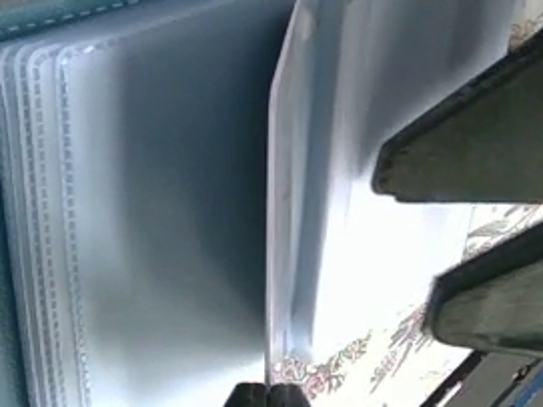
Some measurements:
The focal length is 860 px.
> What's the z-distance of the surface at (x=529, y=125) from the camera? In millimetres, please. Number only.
183
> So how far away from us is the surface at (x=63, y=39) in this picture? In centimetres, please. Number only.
12.7
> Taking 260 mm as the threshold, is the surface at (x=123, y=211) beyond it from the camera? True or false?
False
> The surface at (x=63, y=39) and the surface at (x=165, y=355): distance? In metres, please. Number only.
0.075
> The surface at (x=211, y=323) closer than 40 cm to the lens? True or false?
True
